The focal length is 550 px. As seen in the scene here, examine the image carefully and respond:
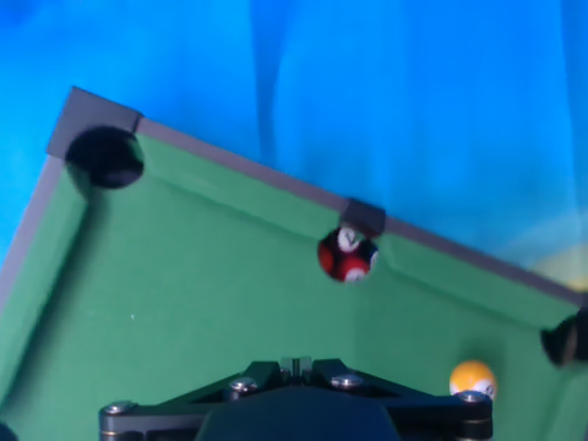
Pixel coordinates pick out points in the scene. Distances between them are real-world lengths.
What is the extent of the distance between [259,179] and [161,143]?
57mm

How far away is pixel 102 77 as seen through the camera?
37.0 centimetres

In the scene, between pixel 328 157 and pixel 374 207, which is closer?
pixel 374 207

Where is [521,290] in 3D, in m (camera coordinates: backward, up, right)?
(-0.317, -0.040, 0.131)

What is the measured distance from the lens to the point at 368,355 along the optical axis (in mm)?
326

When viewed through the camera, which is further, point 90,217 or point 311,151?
point 311,151

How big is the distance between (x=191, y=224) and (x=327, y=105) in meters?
0.131

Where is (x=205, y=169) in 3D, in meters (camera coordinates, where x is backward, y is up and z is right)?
(-0.306, 0.028, -0.049)

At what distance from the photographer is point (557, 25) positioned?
393 mm

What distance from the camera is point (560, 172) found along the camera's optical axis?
0.393 m

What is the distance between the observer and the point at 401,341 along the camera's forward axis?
32.7cm

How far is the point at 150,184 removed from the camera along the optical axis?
319mm

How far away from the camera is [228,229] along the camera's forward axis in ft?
1.056

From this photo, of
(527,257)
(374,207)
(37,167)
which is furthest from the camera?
(527,257)

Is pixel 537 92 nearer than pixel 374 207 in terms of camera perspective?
No

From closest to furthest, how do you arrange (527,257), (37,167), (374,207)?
(374,207)
(37,167)
(527,257)

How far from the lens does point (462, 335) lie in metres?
0.329

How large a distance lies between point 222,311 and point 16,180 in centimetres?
16.6

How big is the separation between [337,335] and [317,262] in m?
0.044

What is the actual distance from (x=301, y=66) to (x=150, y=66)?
4.01 inches

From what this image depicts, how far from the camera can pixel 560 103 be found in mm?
393

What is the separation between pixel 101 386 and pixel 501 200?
28.7cm

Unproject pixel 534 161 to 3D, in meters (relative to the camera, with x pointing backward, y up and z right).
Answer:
(-0.391, 0.042, 0.171)
